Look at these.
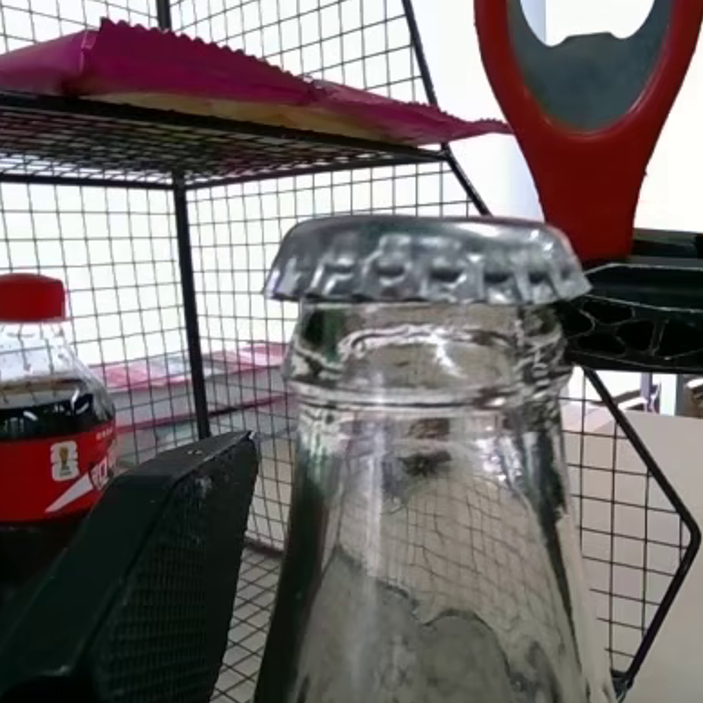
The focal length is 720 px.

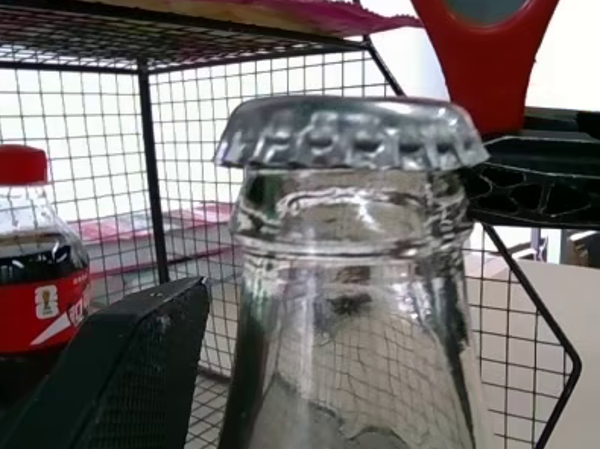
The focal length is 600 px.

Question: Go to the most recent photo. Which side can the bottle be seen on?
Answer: left

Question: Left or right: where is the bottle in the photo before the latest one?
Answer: left

